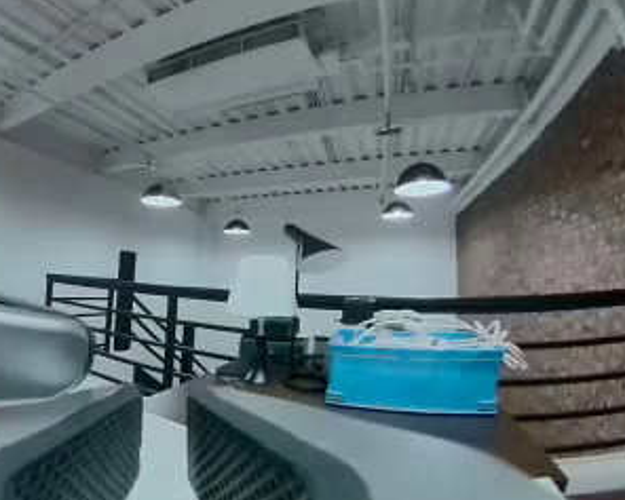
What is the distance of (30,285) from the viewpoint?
8.630 feet

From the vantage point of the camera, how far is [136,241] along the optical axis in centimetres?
431.7

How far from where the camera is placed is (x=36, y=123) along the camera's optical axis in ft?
8.377

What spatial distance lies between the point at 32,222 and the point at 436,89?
4551mm

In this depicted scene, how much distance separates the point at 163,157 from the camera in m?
3.531

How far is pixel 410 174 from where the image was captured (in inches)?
111.69

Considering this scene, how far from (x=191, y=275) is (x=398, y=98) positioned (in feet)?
14.649

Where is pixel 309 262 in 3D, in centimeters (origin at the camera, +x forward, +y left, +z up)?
(86.4, 0.7, -3.3)

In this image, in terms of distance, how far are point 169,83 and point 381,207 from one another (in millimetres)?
3852

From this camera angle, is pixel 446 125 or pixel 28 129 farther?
pixel 446 125

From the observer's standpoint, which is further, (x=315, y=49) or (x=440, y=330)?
(x=315, y=49)

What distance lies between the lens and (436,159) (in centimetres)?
461.0

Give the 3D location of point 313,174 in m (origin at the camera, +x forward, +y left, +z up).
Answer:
(4.798, -0.046, 1.107)

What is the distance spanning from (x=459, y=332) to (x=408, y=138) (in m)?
3.679

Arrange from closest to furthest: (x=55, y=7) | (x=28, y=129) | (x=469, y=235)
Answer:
1. (x=55, y=7)
2. (x=28, y=129)
3. (x=469, y=235)

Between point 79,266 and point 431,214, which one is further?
point 431,214

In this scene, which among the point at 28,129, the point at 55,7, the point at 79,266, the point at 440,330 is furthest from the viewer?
the point at 79,266

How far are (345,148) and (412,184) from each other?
69.74 inches

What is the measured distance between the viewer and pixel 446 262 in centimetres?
522.3

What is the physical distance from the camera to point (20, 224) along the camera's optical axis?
2.470 m

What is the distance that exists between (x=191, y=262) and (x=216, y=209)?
1.151 m

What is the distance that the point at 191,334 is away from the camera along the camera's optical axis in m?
4.140

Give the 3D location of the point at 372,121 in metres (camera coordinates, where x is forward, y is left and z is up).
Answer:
(3.199, -0.645, 1.240)
